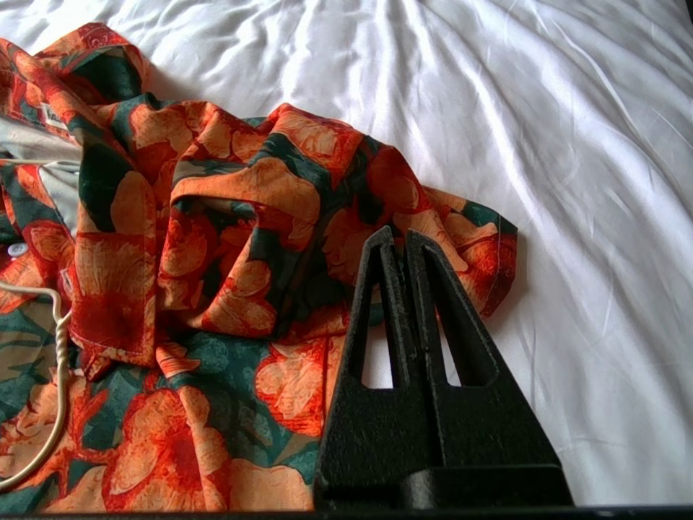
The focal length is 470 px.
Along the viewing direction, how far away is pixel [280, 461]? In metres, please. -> 0.249 metres.
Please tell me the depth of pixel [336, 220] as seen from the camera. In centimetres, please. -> 29.2 centimetres.
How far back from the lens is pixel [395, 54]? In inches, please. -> 18.1 inches.
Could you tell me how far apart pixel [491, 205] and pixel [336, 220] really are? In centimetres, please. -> 13.8 centimetres.
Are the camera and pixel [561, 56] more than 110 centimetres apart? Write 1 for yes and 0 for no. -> 0
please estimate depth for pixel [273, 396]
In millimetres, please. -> 275 millimetres.
